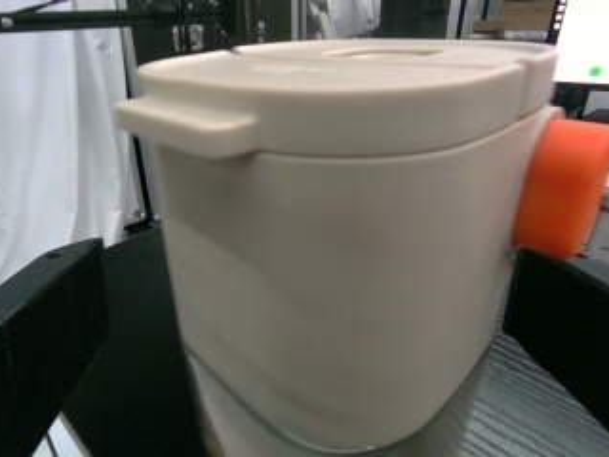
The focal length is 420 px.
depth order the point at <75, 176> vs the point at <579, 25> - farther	the point at <75, 176>
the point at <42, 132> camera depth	1.45 m
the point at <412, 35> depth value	2.11 m
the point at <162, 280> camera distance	0.24 m
